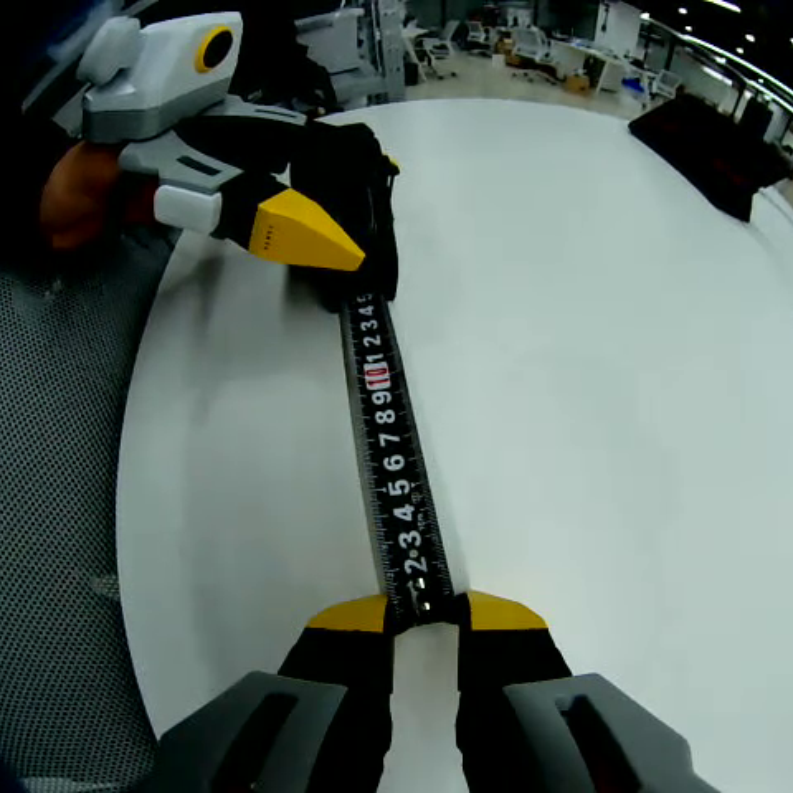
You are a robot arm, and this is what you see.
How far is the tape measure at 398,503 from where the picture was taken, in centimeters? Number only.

11.6

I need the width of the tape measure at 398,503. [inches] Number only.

0.9

